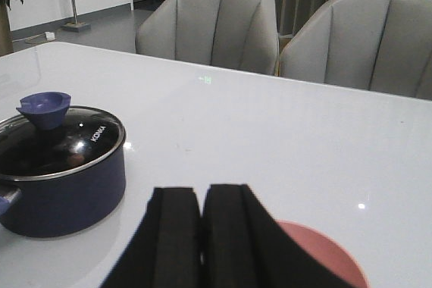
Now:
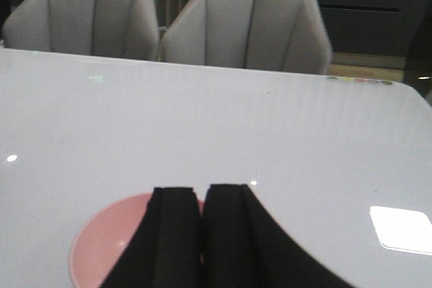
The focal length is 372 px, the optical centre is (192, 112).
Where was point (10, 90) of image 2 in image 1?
[143, 95]
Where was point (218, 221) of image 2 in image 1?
on the gripper
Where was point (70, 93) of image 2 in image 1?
[193, 102]
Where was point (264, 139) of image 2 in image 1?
[393, 172]
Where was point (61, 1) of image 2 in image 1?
[188, 11]
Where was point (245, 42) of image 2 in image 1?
[371, 60]
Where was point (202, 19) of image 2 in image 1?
[326, 33]
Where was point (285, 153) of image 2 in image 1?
[418, 192]
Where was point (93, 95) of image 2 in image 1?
[214, 106]
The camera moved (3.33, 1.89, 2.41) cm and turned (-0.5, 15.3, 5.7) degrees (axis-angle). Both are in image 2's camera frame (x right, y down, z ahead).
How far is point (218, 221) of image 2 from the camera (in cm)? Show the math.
Same point in image 1: it moves with the camera, so can't triangulate
Estimated depth ≈ 9.4 cm
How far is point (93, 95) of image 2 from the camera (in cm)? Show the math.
Same point in image 1: (214, 106)
Lens distortion: small
With the camera's turn undone = (214, 106) rotated by (0.5, -15.3, -5.7) degrees = (113, 105)
Parallax in x = 113 - 93 = 20 px
Pixels from centre = 113 - 192 = -79 px
Depth = (focal length × move right - pixels from centre × move ahead) / parallax = (372 × 3.33 - (-79) × 2.41) / 20 = (1238.76 - (-190.39)) / 20 = 1429.15 / 20 = 71.5 cm
